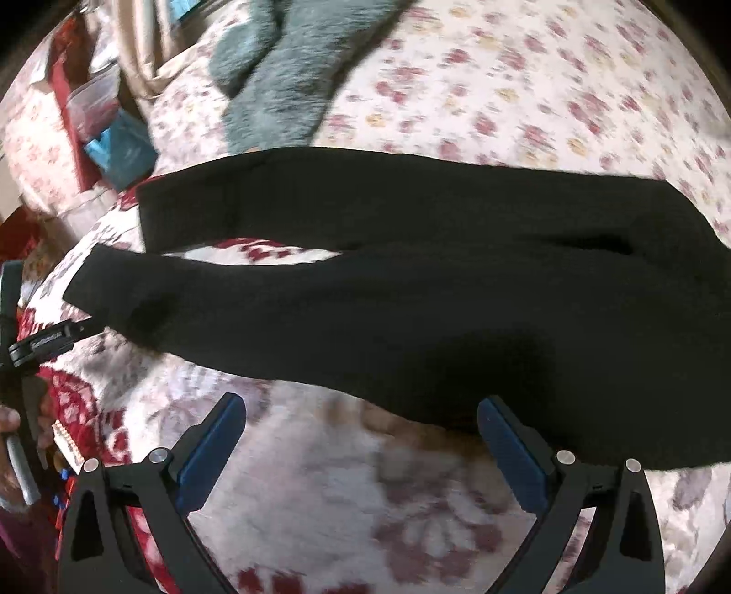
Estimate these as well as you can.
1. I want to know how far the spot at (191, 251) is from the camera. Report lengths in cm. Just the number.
37.3
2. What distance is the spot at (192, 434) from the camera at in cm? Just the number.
7.7
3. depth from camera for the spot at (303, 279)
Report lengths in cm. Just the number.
24.3
